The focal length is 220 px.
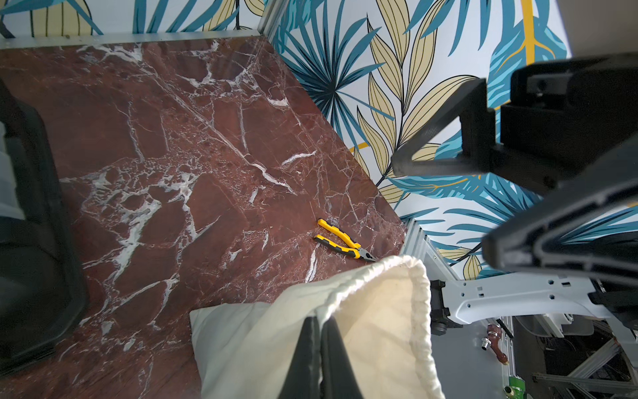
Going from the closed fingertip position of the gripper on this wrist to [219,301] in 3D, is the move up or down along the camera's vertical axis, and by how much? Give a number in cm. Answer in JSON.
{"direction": "down", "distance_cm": 9.5}

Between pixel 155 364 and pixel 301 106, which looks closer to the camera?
pixel 155 364

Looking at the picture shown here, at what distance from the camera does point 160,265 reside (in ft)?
1.023

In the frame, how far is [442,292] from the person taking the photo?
1.401ft

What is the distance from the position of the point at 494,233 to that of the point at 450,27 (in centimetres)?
58.5

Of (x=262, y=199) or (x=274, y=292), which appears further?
(x=262, y=199)

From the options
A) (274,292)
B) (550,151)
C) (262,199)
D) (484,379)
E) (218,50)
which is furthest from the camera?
(484,379)

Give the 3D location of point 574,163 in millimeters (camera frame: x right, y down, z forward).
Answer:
(142, -18, 124)

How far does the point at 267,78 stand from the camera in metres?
0.596

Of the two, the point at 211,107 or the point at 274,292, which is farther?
the point at 211,107

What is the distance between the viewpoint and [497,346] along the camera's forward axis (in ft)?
2.315

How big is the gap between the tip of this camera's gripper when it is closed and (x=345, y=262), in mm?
434

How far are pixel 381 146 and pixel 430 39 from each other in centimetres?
27.4

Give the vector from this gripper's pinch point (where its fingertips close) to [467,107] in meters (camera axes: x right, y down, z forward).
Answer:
(0.103, -0.110, 0.060)

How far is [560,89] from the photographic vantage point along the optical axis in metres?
0.127

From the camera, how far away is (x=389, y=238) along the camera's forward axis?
0.648 metres

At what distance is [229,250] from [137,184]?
0.163m

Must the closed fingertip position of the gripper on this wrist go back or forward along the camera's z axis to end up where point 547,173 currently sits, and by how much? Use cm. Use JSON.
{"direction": "forward", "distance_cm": 3.8}

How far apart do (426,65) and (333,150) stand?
0.297 metres

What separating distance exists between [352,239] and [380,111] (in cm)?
36.0

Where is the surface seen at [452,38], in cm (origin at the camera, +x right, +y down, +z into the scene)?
(29.5, -32.9, 49.1)

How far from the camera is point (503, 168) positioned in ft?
0.538

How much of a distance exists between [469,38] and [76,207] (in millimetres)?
739

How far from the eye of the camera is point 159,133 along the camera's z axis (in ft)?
1.243

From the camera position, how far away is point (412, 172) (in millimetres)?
168

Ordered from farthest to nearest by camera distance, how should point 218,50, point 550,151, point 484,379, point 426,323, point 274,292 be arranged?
point 484,379
point 218,50
point 274,292
point 550,151
point 426,323

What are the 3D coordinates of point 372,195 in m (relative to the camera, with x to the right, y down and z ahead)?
(0.166, -0.010, 0.683)
